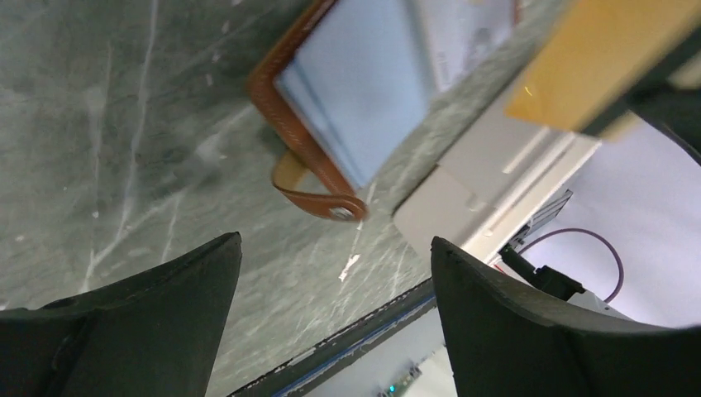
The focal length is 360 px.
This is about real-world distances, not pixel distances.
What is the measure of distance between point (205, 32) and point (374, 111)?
84 mm

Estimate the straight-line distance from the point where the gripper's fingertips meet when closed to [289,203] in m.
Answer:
0.06

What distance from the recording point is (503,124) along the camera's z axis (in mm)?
255

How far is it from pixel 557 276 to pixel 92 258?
0.59 m

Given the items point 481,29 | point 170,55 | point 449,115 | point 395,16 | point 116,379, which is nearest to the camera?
point 116,379

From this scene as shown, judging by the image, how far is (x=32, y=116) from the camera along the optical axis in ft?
0.34

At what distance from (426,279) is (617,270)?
1.688 ft

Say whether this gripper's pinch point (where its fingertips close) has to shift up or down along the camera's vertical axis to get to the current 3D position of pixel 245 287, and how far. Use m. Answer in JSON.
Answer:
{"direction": "down", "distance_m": 0.038}

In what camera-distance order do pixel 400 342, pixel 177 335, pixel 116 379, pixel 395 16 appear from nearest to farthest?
pixel 116 379
pixel 177 335
pixel 395 16
pixel 400 342

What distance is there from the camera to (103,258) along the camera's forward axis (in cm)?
14.9

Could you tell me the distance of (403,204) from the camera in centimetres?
28.2

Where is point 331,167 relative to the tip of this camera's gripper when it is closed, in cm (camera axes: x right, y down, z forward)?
(-0.3, -3.3, 2.4)

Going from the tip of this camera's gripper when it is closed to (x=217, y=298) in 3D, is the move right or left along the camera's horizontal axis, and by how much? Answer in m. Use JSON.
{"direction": "left", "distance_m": 0.040}

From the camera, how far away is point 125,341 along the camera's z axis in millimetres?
74

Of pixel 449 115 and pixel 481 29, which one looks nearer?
pixel 481 29

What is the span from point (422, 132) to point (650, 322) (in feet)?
2.56

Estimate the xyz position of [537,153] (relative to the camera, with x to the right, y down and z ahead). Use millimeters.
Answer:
(125, -31, 235)

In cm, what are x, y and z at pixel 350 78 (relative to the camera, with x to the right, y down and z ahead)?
(0.1, -5.3, 15.4)

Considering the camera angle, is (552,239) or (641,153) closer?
(641,153)

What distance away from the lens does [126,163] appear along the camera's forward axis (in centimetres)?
13.0

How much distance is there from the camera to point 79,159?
11.9cm

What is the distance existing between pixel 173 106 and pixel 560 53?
0.497ft

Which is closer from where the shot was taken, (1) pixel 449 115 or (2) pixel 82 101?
(2) pixel 82 101

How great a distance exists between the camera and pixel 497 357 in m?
0.08

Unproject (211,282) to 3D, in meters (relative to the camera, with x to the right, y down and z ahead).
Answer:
(-0.046, 0.027, 0.118)

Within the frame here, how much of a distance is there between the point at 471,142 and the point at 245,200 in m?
0.17

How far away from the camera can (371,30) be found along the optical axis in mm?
145
